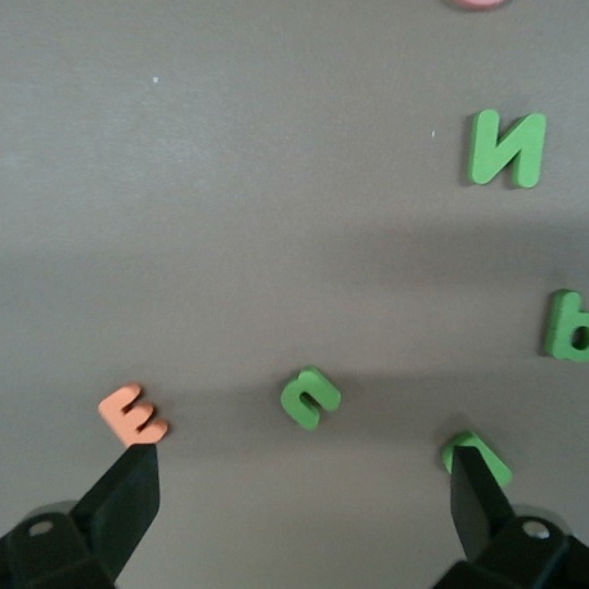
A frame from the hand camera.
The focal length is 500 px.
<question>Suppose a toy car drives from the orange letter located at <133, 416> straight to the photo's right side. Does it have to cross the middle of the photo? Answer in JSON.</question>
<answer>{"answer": "yes"}</answer>
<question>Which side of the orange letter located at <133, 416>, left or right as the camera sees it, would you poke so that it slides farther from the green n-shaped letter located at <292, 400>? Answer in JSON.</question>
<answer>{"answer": "right"}</answer>
